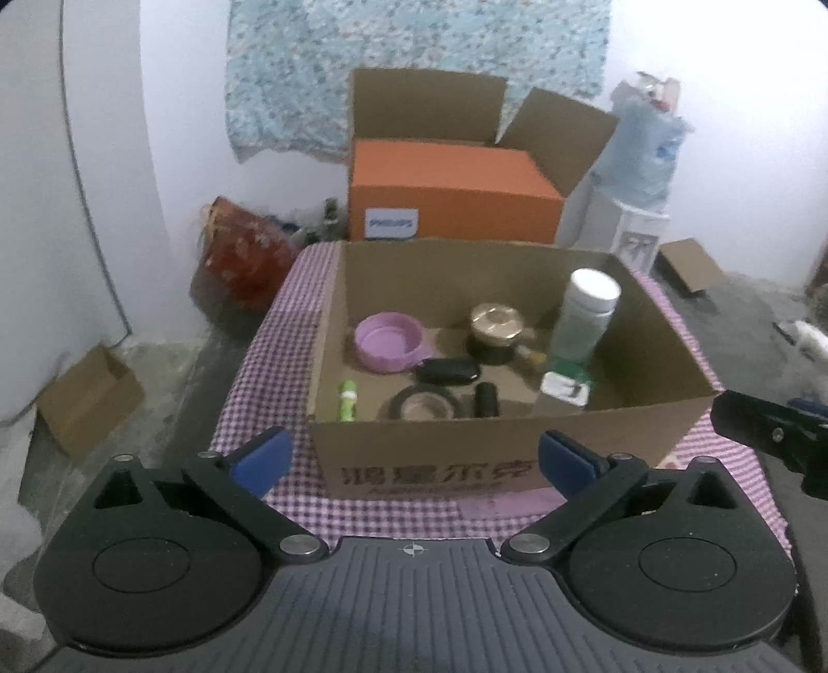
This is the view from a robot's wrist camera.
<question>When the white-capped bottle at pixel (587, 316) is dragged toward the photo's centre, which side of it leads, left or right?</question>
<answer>left</answer>
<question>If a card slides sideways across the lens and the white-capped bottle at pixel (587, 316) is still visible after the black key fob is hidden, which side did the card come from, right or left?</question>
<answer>left</answer>
